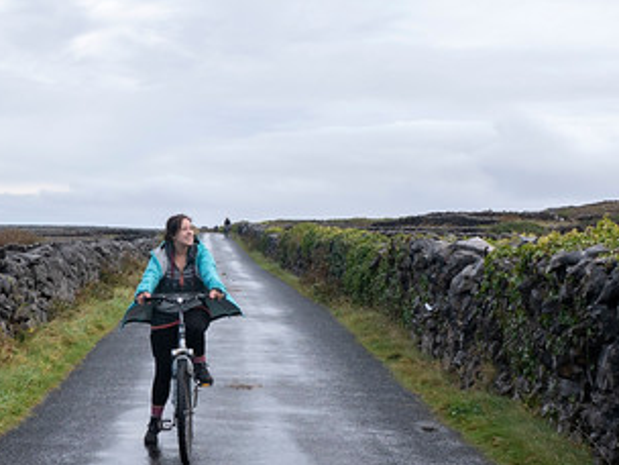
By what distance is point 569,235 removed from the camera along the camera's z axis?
14000 millimetres

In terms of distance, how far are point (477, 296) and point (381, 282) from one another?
369 inches

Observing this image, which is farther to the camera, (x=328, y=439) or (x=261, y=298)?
(x=261, y=298)

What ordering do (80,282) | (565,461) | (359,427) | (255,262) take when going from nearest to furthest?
(565,461)
(359,427)
(80,282)
(255,262)

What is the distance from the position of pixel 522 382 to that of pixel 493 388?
107 cm

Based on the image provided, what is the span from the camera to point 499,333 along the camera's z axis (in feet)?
48.2

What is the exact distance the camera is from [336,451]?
10997mm

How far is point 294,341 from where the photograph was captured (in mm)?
21092

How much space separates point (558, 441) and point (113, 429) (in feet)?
15.6

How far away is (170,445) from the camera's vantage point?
11035 mm

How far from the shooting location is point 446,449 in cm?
1144

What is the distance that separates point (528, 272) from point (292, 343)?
8.06 m

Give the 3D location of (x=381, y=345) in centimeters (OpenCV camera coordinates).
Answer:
(134, 215, 2058)

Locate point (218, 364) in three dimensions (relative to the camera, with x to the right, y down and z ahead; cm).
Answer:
(-150, 215, 1744)

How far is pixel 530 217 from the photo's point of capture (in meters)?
80.5

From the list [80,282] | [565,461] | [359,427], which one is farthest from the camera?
[80,282]

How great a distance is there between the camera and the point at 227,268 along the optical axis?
5031 centimetres

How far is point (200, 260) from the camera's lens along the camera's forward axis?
10.9 m

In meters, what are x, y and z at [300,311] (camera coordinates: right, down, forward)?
(-0.27, 2.08, 28.43)

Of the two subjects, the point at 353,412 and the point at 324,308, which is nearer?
the point at 353,412

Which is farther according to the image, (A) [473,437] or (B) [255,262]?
(B) [255,262]

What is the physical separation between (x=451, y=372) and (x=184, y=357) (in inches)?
282

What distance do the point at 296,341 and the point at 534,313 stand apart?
8556 mm
